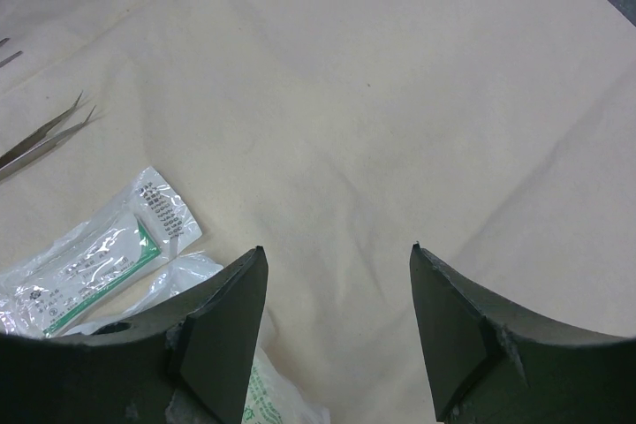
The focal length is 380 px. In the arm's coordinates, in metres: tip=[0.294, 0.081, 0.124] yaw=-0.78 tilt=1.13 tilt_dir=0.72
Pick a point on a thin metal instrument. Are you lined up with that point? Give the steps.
Thin metal instrument: pixel (35, 145)
Spot straight below the gripper: (313, 276)
Gap right in the image: about -0.185 m
Gap up in the image: about 0.083 m
Image right, in the arm's axes = (cos(yaw), sin(yaw)) = (cos(-0.78), sin(-0.78)) = (0.711, -0.703)
Image up, in the arm's axes = (-sin(yaw), cos(yaw)) = (0.703, 0.711)
Move = gap right * image right + gap up * image up = -0.185 * (0.711, -0.703) + 0.083 * (0.703, 0.711) = (-0.073, 0.189) m
New position = tip + move = (0.294, 0.081) + (-0.073, 0.189) = (0.221, 0.270) m
Distance to move = sqrt((-0.073)^2 + 0.189^2) = 0.203 m
Lined up (within 0.02 m)? 0.203 >= 0.02, so no
